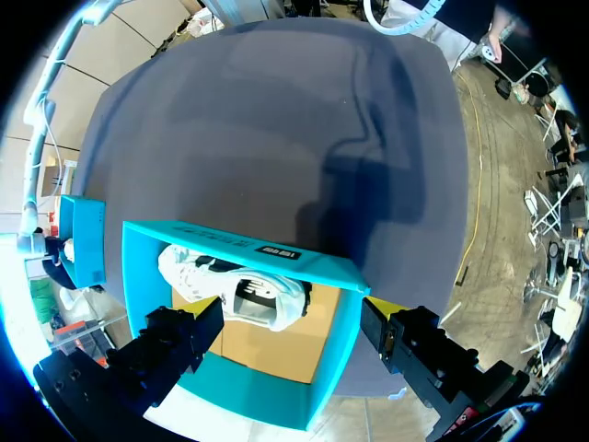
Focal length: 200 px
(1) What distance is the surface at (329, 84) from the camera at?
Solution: Close to 12.3 inches.
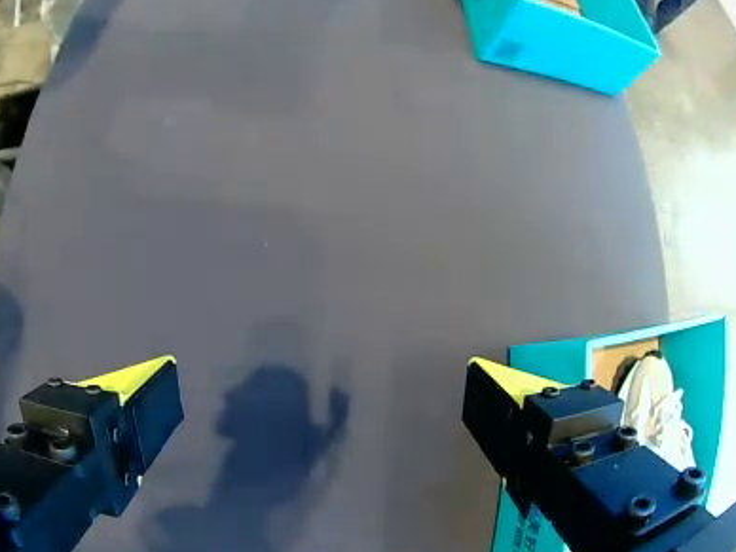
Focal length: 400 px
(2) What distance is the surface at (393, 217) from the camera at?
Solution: Close to 17.8 inches.
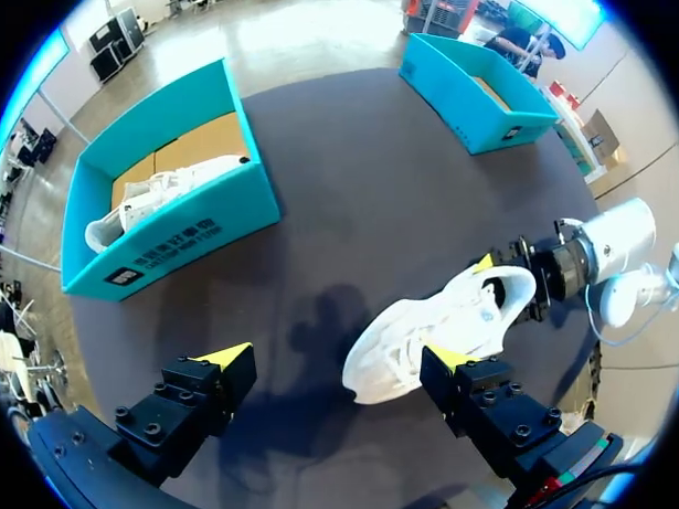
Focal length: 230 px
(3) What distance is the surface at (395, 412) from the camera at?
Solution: Close to 11.1 inches.
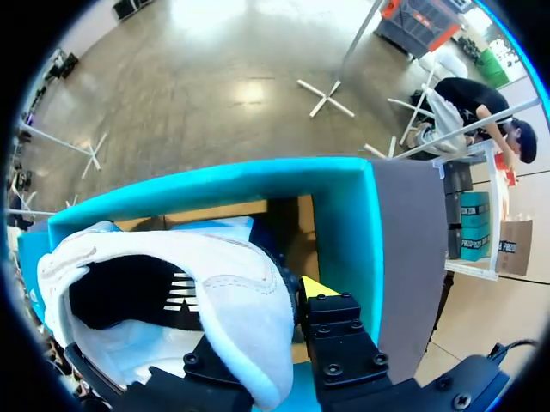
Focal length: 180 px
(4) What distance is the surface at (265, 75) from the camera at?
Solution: Close to 41.6 inches.
